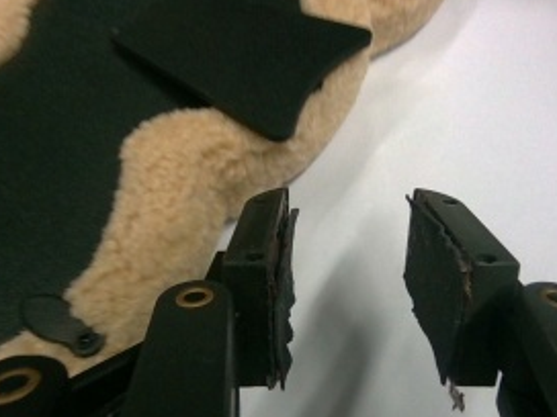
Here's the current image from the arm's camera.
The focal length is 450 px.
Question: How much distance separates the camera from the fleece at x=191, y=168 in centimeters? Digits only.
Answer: 11.5

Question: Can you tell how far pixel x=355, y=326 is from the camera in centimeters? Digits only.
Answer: 12.1

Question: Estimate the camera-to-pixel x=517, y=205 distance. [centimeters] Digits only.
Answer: 14.0

